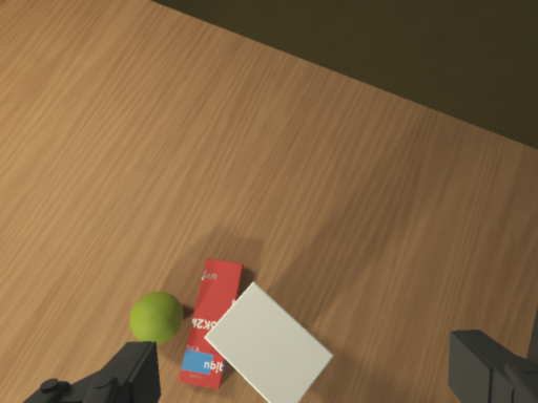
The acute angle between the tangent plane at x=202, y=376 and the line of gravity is 90 degrees.
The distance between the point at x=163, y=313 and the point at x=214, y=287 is 0.066 meters.
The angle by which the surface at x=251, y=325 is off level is 0 degrees.
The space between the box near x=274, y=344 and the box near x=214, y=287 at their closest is 0.006 meters.
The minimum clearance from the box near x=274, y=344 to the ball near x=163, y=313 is 0.060 meters.
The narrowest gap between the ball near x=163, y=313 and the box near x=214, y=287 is 0.010 meters.
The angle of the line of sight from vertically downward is 19 degrees.
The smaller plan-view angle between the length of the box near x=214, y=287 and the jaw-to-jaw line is 79 degrees.
